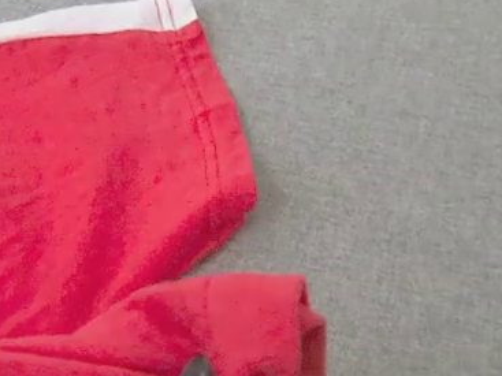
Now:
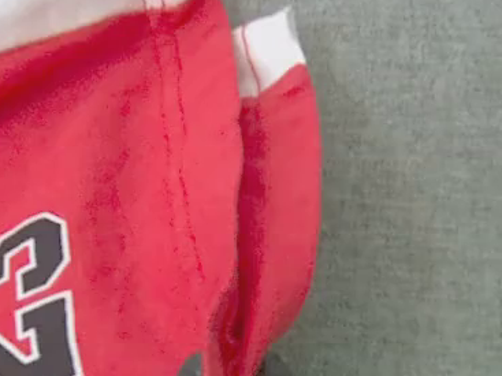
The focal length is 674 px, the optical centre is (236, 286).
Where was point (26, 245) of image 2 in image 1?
hidden
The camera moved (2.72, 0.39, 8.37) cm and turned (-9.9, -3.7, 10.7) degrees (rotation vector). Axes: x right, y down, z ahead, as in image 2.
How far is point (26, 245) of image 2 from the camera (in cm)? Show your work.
Match in image 1: hidden, so can't triangulate
Depth by eye ≈ 14.2 cm
